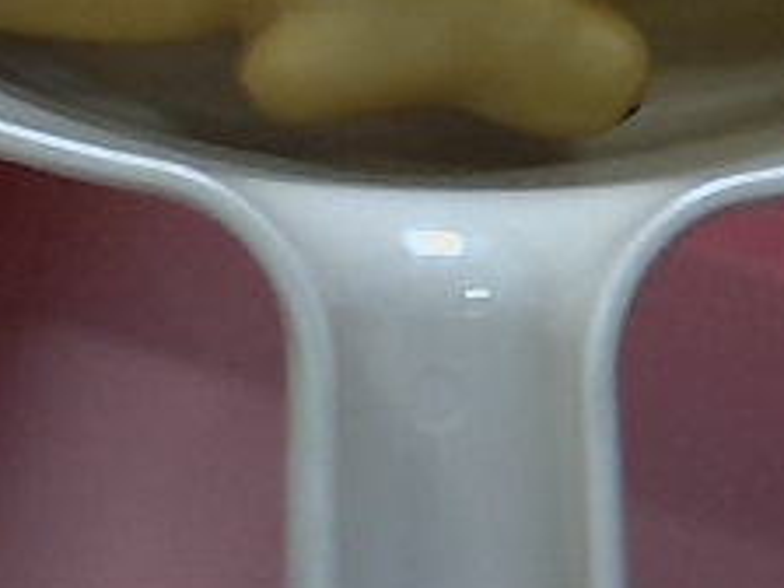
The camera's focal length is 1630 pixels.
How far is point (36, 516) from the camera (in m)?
0.345
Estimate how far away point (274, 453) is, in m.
0.344
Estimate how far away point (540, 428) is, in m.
0.132
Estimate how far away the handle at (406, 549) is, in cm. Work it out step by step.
Physical size ≈ 2.7 cm
Endpoints: (290, 550), (619, 548)
Apparent size = √((619 - 290)² + (550 - 548)²) = 329 px
Distance = focal length × physical size / apparent size = 1630 × 2.7 / 329 = 13.4 cm
